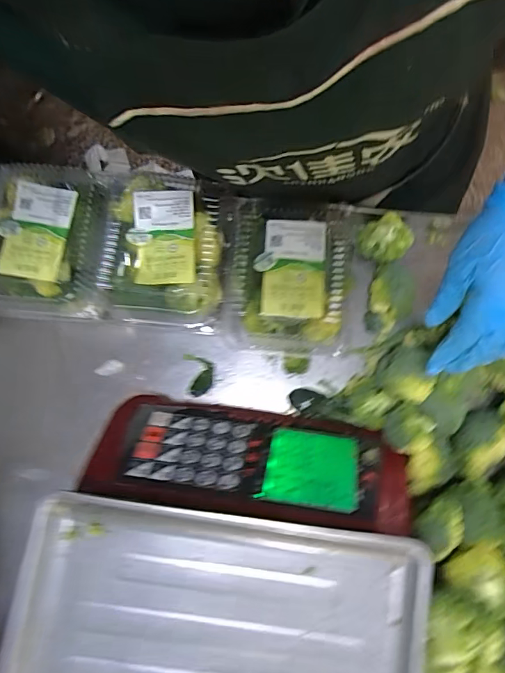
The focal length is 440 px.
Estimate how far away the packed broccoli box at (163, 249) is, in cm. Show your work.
Edges: (164, 173), (164, 325)
Physical size ≈ 16.6 cm
Apparent size = 325 - 173 = 152 px
Depth = focal length * physical size / apparent size = 440 * 16.6 / 152 = 48.1 cm
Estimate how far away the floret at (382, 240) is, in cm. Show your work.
Edges: (363, 256), (406, 222)
Physical size ≈ 6.6 cm
Apparent size = sqrt((406 - 363)^2 + (256 - 222)^2) = 55 px
Depth = focal length * physical size / apparent size = 440 * 6.6 / 55 = 52.8 cm
